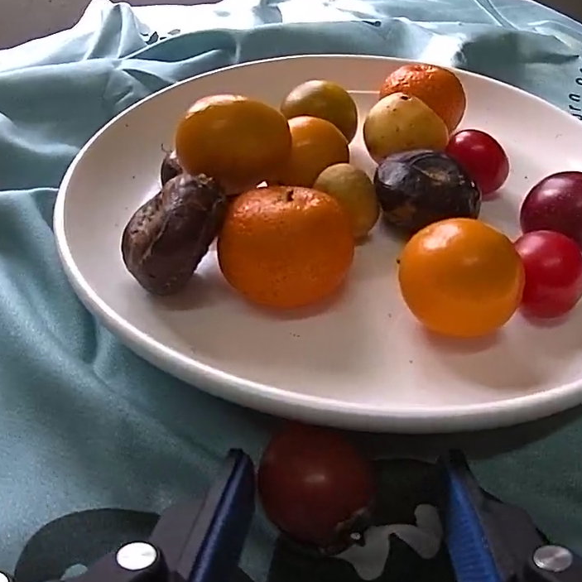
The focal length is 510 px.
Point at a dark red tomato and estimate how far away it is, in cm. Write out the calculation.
Position in the image: (315, 489)
Edge pixels: (259, 462), (371, 510)
Size in the image = √((371 - 259)² + (510 - 462)²) = 122 px
Real size ≈ 2.9 cm
Depth = focal length × real size / size in the image = 510 × 2.9 / 122 = 12.1 cm
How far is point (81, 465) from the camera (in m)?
0.12
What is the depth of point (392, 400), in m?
0.14
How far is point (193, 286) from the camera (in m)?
0.17
